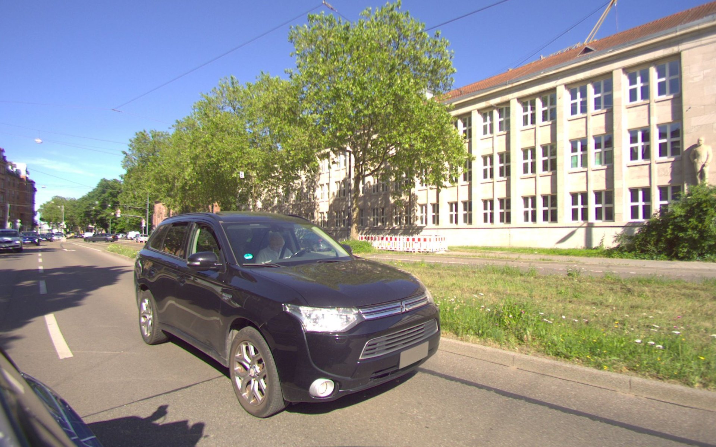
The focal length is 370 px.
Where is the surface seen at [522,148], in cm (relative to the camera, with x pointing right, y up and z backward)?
(1264, 532, -2765)

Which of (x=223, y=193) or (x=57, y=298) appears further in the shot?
(x=223, y=193)

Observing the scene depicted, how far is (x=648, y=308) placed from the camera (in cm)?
630

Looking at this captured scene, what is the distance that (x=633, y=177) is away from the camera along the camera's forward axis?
2242 cm

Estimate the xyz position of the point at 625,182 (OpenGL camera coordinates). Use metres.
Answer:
(16.67, 2.37, -22.68)

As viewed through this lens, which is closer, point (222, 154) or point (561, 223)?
point (561, 223)

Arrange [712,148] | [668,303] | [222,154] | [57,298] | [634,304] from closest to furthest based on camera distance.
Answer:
[668,303], [634,304], [57,298], [712,148], [222,154]

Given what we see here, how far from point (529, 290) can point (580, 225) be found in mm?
19967

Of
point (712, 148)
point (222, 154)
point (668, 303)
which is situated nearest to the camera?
point (668, 303)

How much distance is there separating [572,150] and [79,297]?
29.1 metres

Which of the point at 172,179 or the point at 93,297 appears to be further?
the point at 172,179

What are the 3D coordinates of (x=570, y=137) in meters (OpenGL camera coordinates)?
(14.73, 5.59, -25.14)

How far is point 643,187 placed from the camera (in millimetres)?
21997

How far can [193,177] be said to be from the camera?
1499 inches

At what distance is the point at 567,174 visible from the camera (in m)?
25.2

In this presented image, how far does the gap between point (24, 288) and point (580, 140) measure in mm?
29179

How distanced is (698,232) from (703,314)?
13.4 m

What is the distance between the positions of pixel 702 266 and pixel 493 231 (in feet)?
44.6

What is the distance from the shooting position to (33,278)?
1342 centimetres

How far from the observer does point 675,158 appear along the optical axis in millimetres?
21012

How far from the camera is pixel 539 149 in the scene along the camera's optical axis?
2670 centimetres

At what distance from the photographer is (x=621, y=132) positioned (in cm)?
2275

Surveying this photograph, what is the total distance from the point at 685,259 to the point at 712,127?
844 centimetres
